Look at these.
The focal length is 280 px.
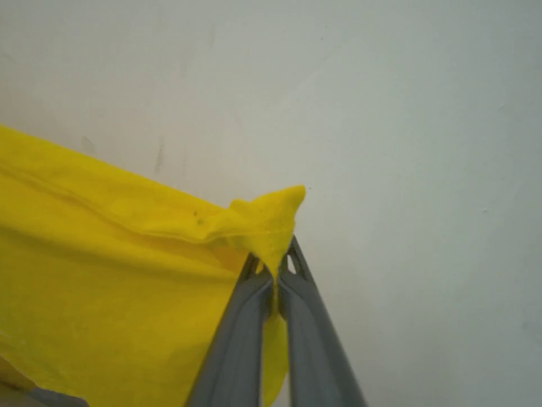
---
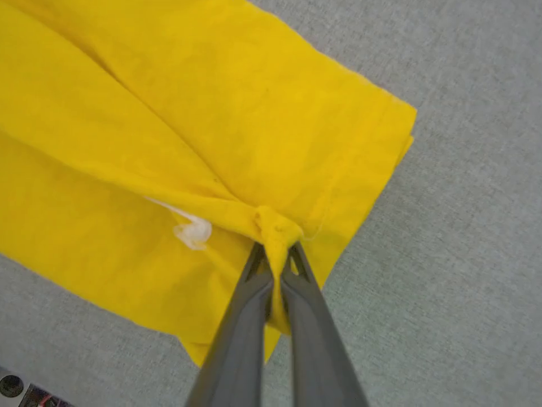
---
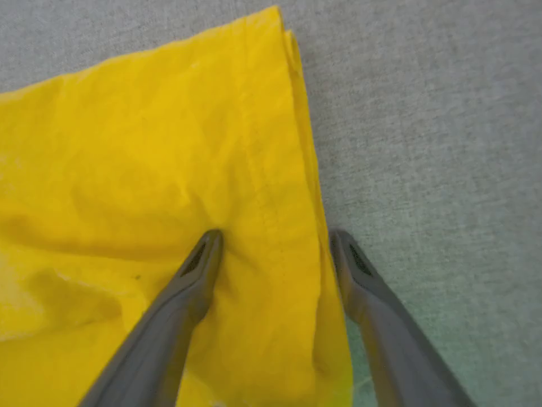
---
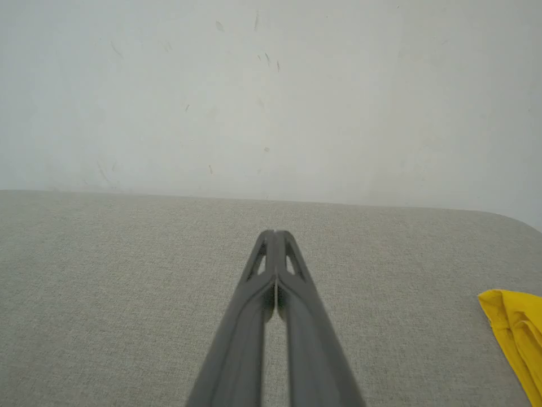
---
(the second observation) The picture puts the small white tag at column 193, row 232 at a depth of 0.105 m.
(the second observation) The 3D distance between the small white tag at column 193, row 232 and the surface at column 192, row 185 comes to 0.017 m.
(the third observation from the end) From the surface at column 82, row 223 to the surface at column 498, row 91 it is 0.187 m.
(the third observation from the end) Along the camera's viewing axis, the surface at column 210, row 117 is 0.106 m out.
